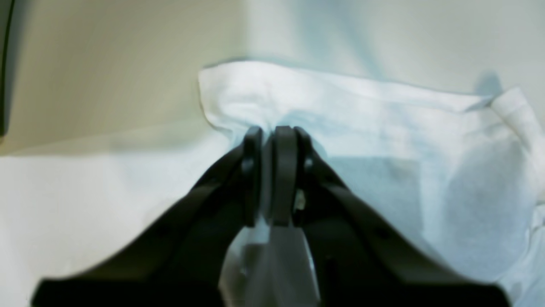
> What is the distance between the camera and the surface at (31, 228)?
~13 cm
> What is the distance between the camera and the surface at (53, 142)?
~13 cm
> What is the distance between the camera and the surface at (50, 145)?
~13 cm
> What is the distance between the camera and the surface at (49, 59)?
~13 cm
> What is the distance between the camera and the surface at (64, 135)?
~13 cm
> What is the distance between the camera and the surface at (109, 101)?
~13 cm
